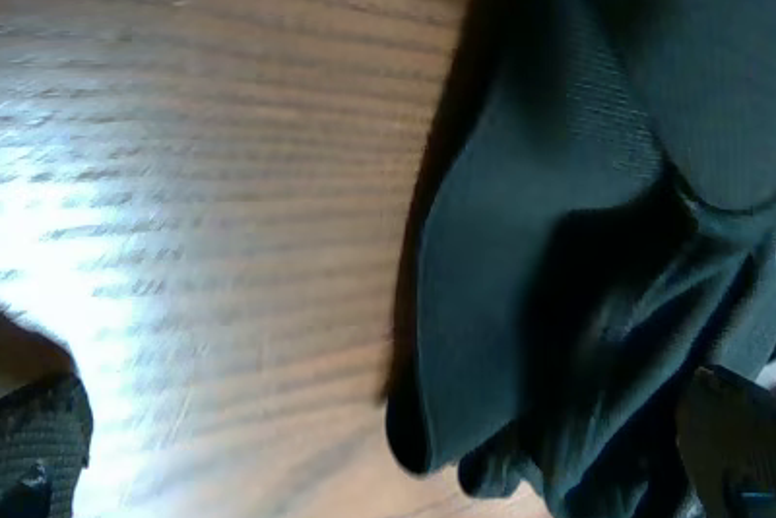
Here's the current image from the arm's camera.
The alignment correction needed for the dark fabric located at (697, 132) in the gripper frame is 5.6cm right and 3.1cm up.
For the fingertips to be even with the dark fabric located at (697, 132), the arm must advance 3.2cm.
